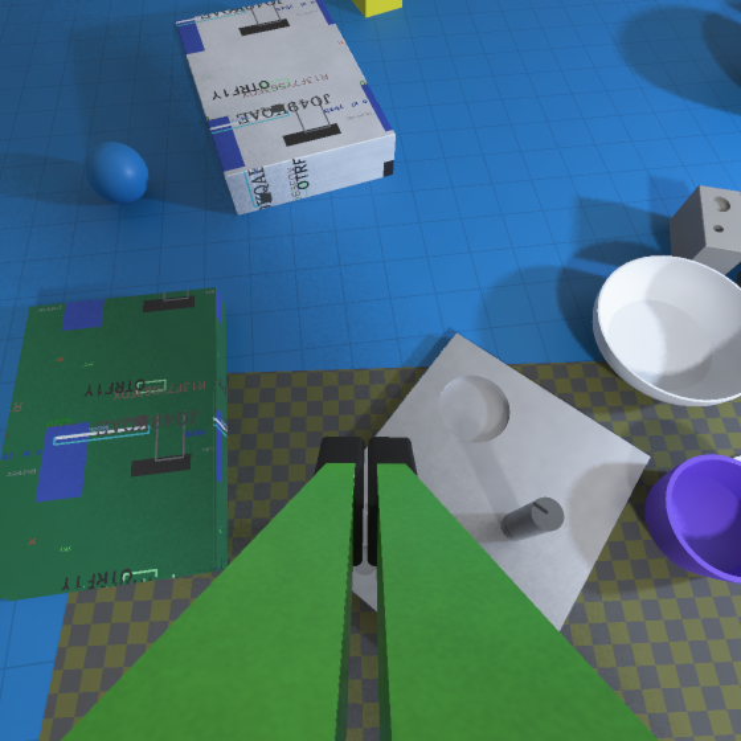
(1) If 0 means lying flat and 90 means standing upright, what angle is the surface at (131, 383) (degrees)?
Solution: 0°
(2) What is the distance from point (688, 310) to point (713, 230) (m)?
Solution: 0.059 m
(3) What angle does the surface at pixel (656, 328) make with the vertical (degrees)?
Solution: 90°
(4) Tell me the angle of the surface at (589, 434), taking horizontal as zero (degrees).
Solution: 0°
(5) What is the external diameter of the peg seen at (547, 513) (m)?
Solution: 0.017 m
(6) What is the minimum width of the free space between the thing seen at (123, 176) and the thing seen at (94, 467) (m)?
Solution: 0.102 m
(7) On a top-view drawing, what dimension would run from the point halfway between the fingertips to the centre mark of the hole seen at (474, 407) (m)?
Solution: 0.114 m
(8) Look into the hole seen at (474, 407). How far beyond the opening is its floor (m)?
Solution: 0.006 m
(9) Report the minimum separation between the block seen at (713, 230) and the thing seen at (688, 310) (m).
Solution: 0.012 m
